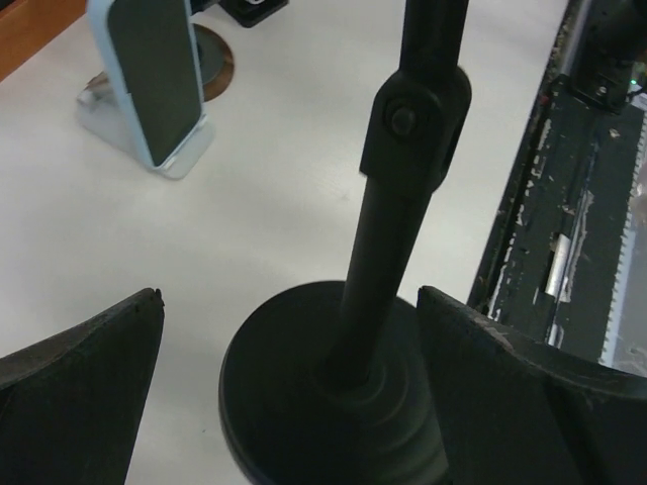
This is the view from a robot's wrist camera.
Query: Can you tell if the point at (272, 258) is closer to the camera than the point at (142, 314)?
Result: no
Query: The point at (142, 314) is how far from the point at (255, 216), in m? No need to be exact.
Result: 0.26
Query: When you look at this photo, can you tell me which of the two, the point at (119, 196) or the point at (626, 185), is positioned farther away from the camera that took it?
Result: point at (626, 185)
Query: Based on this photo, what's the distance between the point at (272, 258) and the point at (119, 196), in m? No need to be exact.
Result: 0.14
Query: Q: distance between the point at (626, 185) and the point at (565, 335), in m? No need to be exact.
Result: 0.20
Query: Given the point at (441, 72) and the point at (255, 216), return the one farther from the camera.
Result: point at (255, 216)
